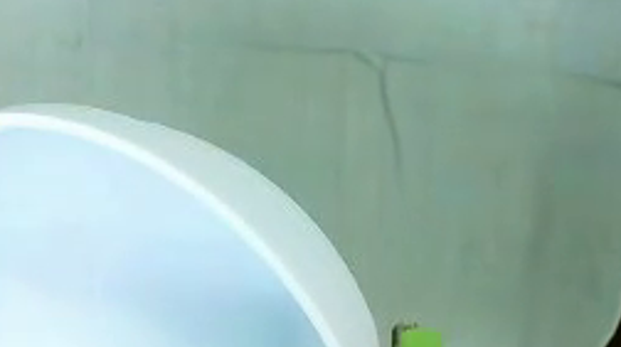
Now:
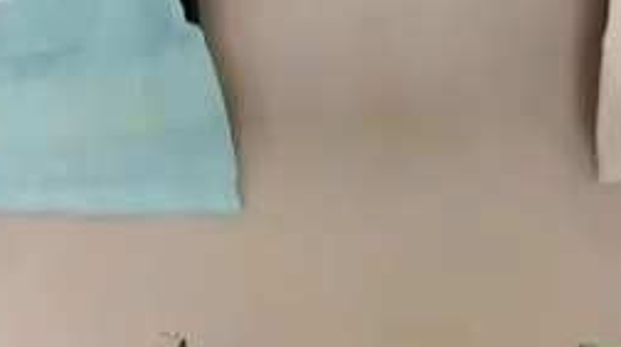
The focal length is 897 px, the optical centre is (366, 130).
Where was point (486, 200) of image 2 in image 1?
out of view
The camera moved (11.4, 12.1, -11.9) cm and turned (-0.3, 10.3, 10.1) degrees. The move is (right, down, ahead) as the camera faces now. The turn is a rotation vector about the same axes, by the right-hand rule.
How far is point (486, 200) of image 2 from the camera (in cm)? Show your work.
In image 1: out of view, so can't triangulate
Estimated depth ≈ 42.7 cm
